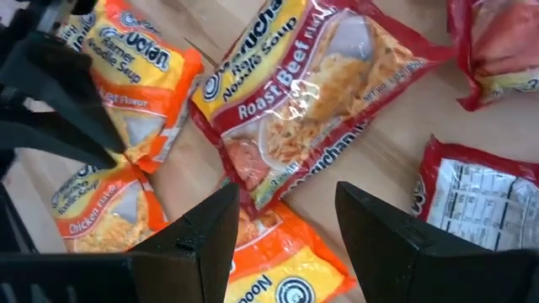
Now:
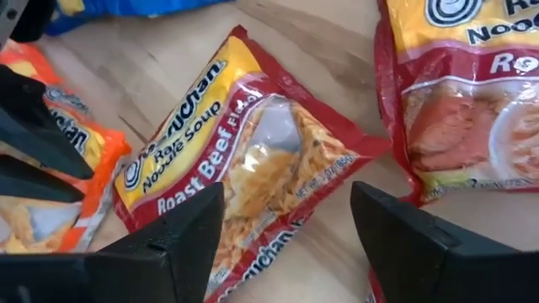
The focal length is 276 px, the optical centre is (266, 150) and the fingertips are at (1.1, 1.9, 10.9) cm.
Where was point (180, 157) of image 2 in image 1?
[259, 68]
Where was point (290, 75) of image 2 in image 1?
out of view
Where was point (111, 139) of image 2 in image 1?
[189, 57]
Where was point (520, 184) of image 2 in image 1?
out of view
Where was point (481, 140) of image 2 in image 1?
out of view
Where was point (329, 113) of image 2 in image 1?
[398, 26]
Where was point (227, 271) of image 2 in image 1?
[297, 165]
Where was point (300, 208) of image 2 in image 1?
[365, 112]
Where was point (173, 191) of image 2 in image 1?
[254, 98]
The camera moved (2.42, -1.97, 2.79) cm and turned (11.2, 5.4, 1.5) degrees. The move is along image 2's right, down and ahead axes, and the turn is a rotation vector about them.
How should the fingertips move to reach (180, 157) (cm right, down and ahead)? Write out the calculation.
In image 1: (259, 68)
Lens distortion: small
Without the rotation = (259, 68) rotated by (-11.2, -5.4, -1.5) degrees = (232, 124)
Shift in x = 232 - 180 = 52 px
Pixels from centre = 232 - 266 = -34 px
Depth = (focal length × move right - pixels from centre × move ahead) / shift = (276 × 2.42 - (-34) × 2.79) / 52 = (667.92 - (-94.86)) / 52 = 762.78 / 52 = 14.7 cm
Right of the camera = (x - centre x) × depth / focal length = (180 - 266) × 14.7 / 276 = -4.6 cm
Down from the camera = (y - centre y) × depth / focal length = (157 - 150) × 14.7 / 276 = 0.4 cm
From the fingertips = (right, down, depth) - fingertips = (-4.6, 0.4, 14.7) - (1.1, 1.9, 10.9) = (-5.7, -1.5, 3.8) cm
Is that point where the fingertips would close? no
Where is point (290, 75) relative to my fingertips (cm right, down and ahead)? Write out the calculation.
In image 1: out of view, so can't triangulate
Depth by eye ≈ 16.2 cm
Right of the camera = (x - centre x) × depth / focal length = (290 - 266) × 16.2 / 276 = 1.4 cm
Down from the camera = (y - centre y) × depth / focal length = (75 - 150) × 16.2 / 276 = -4.4 cm
From the fingertips = (right, down, depth) - fingertips = (1.4, -4.4, 16.2) - (1.1, 1.9, 10.9) = (0.3, -6.3, 5.3) cm
Is that point where the fingertips would close? no
